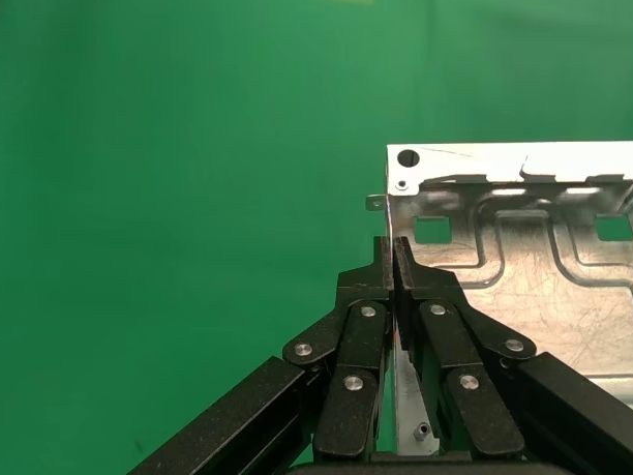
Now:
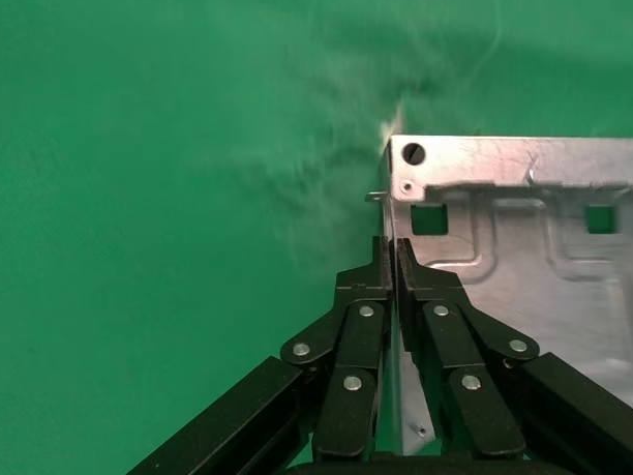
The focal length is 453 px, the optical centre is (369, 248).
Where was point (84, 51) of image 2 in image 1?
[260, 310]
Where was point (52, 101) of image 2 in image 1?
[241, 340]
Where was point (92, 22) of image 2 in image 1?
[265, 293]
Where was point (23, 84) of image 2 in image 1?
[226, 330]
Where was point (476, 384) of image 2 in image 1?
on the gripper
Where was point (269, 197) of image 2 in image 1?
hidden
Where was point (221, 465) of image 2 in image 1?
on the gripper
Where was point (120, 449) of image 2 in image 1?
out of view
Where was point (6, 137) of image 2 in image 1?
[215, 361]
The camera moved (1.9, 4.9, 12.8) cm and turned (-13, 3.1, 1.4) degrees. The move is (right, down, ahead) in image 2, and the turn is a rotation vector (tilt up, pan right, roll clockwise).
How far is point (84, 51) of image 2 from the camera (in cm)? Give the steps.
Match in image 1: (260, 310)
Lens distortion: small
Without the rotation = (260, 310) rotated by (13, -3.1, -1.4) degrees = (235, 210)
Disparity in y = 210 - 51 = 159 px
Pixels from centre = 210 - 248 = -38 px
Depth = (focal length × move down - pixels from centre × move ahead) / disparity = (453 × 4.9 - (-38) × 12.8) / 159 = (2219.7 - (-486.4)) / 159 = 2706.1 / 159 = 17.0 cm
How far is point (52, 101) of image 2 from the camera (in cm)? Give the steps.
Match in image 1: (241, 340)
Lens distortion: small
Without the rotation = (241, 340) rotated by (13, -3.1, -1.4) degrees = (218, 240)
Disparity in x = 218 - 52 = 166 px
Pixels from centre = 218 - 369 = -151 px
Depth = (focal length × move right - pixels from centre × move ahead) / disparity = (453 × 1.9 - (-151) × 12.8) / 166 = (860.7 - (-1932.8)) / 166 = 2793.5 / 166 = 16.8 cm
